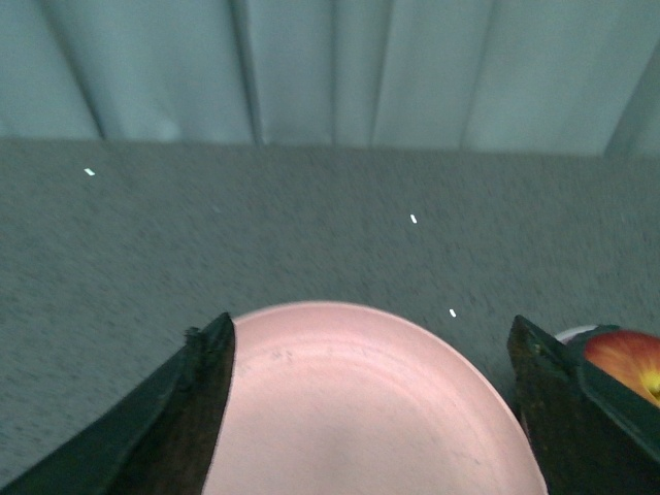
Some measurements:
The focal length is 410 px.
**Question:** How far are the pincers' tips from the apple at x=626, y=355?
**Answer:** I'd put it at 17.3 centimeters.

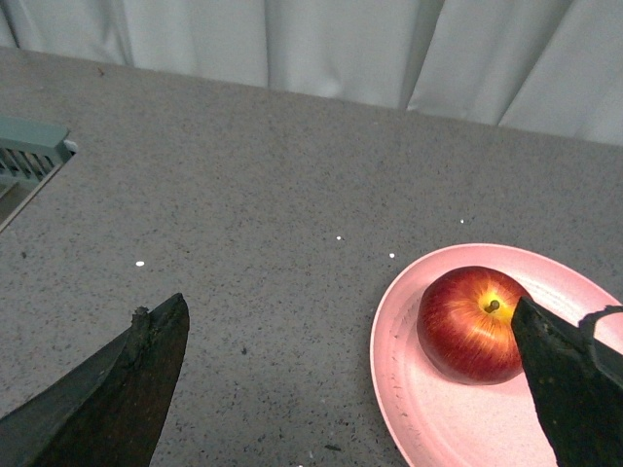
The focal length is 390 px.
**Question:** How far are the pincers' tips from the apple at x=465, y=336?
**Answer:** I'd put it at 16.9 centimeters.

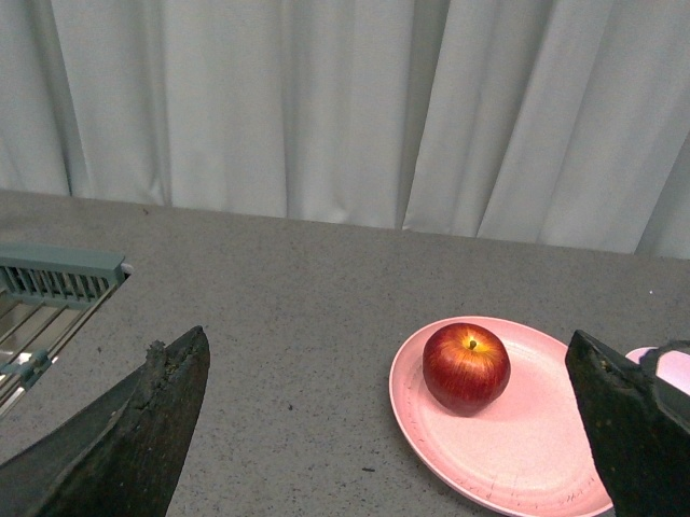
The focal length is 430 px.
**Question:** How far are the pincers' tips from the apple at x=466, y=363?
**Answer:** I'd put it at 30.4 centimeters.

